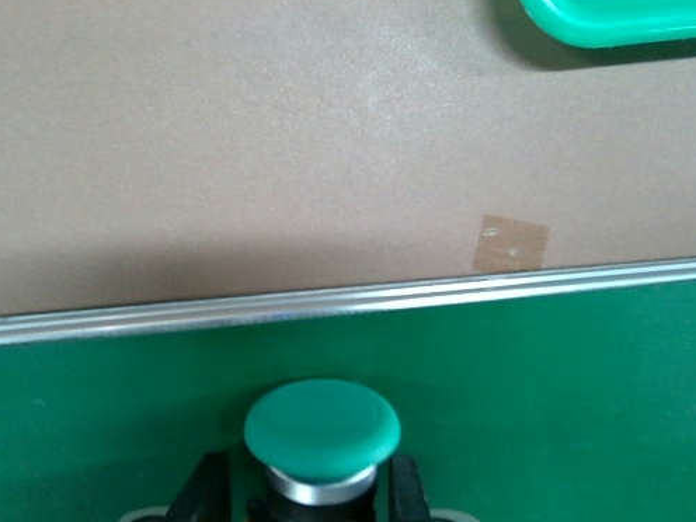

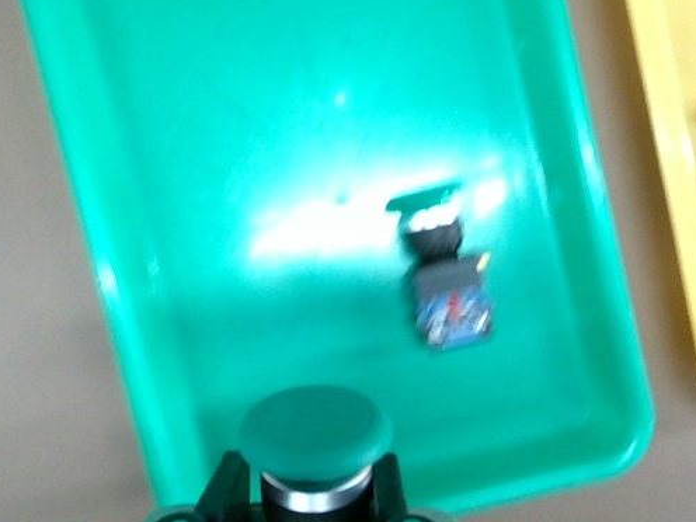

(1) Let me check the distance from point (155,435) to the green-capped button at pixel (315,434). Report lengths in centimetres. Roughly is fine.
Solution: 16
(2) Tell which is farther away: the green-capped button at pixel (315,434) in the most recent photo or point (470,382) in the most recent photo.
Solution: point (470,382) in the most recent photo
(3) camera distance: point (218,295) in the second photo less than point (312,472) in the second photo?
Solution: no
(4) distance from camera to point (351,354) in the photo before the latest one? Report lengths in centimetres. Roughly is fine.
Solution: 15
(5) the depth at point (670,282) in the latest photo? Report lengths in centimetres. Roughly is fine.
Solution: 28
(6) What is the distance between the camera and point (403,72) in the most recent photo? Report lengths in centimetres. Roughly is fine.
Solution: 29
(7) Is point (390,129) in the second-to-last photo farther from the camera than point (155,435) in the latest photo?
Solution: no
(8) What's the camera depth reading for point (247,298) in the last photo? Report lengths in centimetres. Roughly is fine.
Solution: 29
